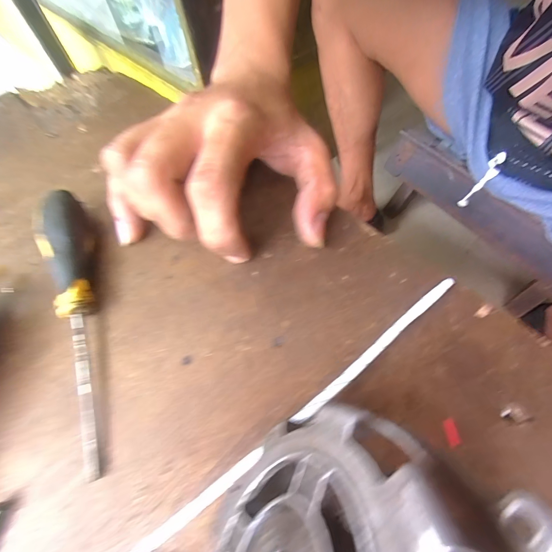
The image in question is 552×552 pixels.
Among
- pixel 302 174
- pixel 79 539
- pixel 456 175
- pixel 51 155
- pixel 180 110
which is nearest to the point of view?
pixel 79 539

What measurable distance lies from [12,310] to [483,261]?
817 millimetres

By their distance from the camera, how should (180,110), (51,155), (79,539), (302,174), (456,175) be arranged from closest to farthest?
(79,539), (180,110), (302,174), (51,155), (456,175)

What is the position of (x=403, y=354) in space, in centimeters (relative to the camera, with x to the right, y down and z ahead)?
(5.7, 3.5, 12.7)

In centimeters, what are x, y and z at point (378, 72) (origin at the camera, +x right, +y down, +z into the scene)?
(16.1, -31.9, 44.7)

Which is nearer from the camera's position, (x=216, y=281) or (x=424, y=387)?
(x=424, y=387)

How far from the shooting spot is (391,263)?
149 millimetres

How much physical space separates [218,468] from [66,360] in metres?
0.086

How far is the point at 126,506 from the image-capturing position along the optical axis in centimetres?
10.6

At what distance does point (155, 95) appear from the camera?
23.3 centimetres

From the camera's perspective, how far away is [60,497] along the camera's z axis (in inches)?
4.26

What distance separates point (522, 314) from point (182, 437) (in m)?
0.754

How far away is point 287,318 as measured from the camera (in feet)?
0.452

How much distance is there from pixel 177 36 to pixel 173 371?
55.5cm

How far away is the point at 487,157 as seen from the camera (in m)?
0.397

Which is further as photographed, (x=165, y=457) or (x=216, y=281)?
(x=216, y=281)

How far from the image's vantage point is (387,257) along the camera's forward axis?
0.151m

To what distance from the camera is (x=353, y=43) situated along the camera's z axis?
16.18 inches

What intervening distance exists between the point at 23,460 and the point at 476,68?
56.8cm

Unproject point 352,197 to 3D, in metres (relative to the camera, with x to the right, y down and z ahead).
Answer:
(0.172, -0.179, 0.646)

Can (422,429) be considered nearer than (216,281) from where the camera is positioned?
Yes

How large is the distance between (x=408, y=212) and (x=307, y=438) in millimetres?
787

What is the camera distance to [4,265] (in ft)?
0.524
